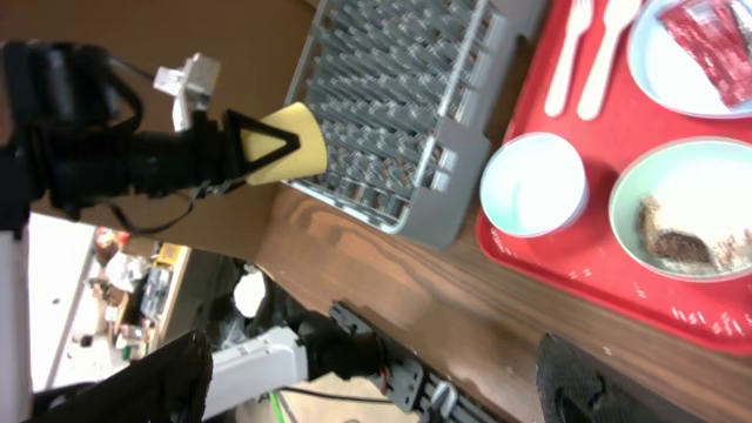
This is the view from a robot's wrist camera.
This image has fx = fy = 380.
the plate seen at (x=670, y=76) depth along approach from the jaw tips: 334 millimetres
end effector lateral offset to the plate seen at (x=670, y=76): right: 299 millimetres
Wrist-cam up/down from the gripper's centerline toward the plate seen at (x=670, y=76): up
